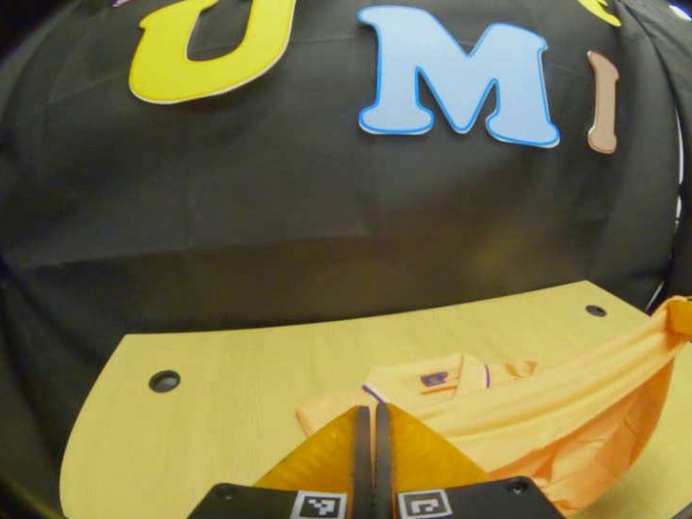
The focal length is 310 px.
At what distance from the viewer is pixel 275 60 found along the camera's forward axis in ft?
1.295

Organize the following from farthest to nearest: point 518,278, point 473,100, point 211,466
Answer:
point 518,278
point 473,100
point 211,466

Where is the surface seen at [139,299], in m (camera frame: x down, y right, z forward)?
(0.081, -0.411, 0.499)

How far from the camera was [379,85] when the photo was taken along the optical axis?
41.4 cm

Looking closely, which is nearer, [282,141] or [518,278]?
[282,141]

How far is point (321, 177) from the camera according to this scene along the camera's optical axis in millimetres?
471

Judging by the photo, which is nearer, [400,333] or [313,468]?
[313,468]

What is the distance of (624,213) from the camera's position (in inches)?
23.27

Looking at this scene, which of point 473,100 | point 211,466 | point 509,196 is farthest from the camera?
point 509,196

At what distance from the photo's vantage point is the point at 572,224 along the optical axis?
1.889 ft

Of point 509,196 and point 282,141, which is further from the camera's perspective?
point 509,196

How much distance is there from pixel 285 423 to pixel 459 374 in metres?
0.252

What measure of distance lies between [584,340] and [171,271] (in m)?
0.793

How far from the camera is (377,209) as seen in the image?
499mm

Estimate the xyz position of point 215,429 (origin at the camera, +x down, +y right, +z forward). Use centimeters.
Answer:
(25.0, -17.9, 31.8)

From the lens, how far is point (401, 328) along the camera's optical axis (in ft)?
1.766

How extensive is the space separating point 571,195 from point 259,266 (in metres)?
0.684

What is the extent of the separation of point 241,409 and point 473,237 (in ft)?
1.713

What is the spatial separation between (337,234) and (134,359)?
462mm

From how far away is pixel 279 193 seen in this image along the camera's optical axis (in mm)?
469

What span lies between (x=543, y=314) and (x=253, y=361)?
57.8cm

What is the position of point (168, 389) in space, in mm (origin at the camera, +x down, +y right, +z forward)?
(225, -287, 383)

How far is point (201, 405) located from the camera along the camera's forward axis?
0.360m
